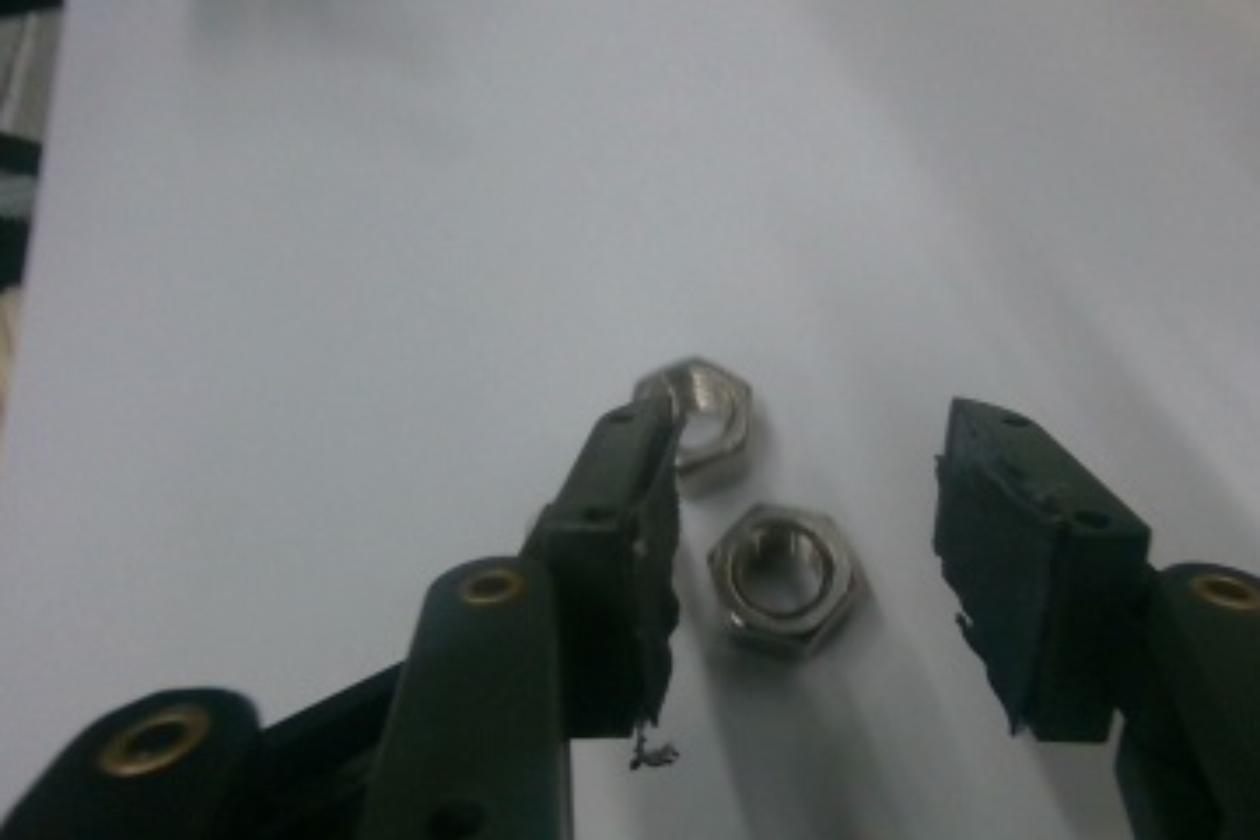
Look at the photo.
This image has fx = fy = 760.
the nut @ (778, 533) width, estimated: 24 millimetres
the nut @ (778, 533) depth estimate: 128 millimetres
